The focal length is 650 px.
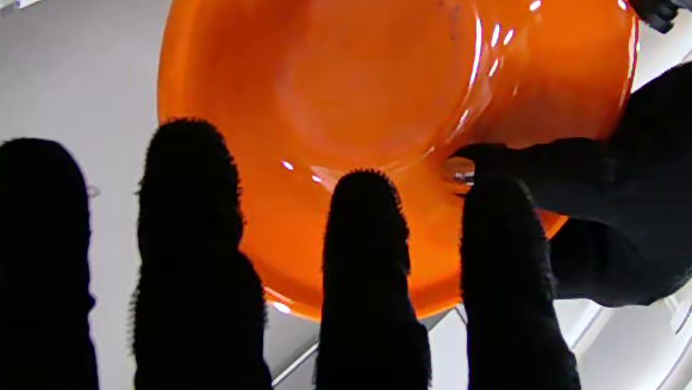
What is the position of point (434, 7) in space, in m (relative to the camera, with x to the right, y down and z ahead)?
(0.035, -0.075, 0.257)

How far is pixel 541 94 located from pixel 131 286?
0.279 m

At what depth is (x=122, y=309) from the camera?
1.345 ft

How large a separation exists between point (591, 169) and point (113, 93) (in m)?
0.302

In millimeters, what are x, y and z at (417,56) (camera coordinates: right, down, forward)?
(29, -57, 263)

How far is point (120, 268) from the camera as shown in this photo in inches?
16.19

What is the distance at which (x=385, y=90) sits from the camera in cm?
26.3

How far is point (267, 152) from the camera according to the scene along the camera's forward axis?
0.241m

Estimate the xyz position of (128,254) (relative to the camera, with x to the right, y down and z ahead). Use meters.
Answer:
(-0.139, 0.037, 0.413)

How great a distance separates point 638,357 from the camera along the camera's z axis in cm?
67.5

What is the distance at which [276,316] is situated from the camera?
46.6cm

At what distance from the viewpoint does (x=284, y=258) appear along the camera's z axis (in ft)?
0.795

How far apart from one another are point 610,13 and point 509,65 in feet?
0.140

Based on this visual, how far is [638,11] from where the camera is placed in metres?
0.227

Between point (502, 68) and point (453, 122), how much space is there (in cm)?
3.0

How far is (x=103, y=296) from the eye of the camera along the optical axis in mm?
406

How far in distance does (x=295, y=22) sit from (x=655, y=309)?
1.960 ft

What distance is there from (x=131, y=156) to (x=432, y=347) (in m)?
0.264
